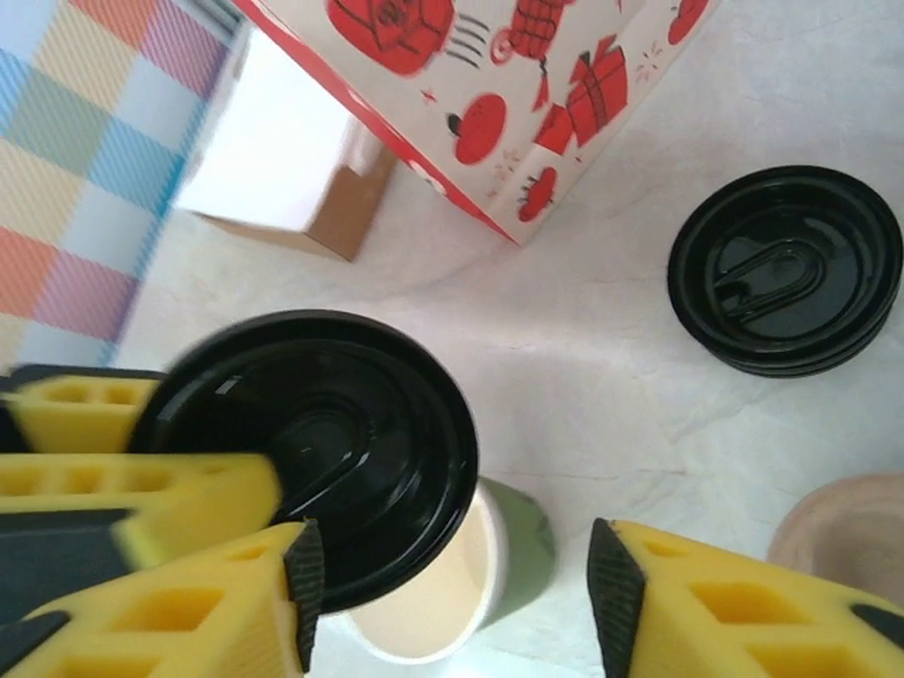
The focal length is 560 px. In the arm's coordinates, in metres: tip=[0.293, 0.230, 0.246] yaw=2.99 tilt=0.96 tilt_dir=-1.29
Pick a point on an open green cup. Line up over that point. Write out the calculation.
Open green cup: pixel (523, 552)
Where the gripper would land: (690, 554)
Gap right in the image ≈ -0.059 m
Gap up in the image ≈ 0.001 m
Image right, in the arm's axes = (cos(yaw), sin(yaw)) = (cos(2.99), sin(2.99)) = (-0.989, 0.151)
Image up, in the arm's axes = (-sin(yaw), cos(yaw)) = (-0.151, -0.989)
Move = gap right · image right + gap up · image up = -0.059 · (-0.989, 0.151) + 0.001 · (-0.151, -0.989) = (0.058, -0.010) m
New position = tip + move = (0.293, 0.230) + (0.058, -0.010) = (0.351, 0.220) m
Length of the move = √(0.058² + (-0.010)²) = 0.059 m
Lined up before moving (within 0.02 m)? 0.059 ≥ 0.02, so no
